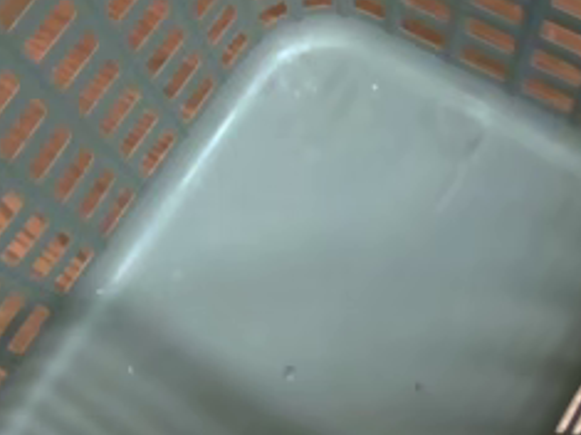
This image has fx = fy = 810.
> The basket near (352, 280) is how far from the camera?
40.8 centimetres
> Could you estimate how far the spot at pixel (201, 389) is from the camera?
40.1 centimetres
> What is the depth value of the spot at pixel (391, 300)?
40.3 centimetres
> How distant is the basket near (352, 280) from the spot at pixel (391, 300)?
2.2 centimetres
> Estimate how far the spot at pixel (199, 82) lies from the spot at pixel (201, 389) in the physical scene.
15.5 centimetres
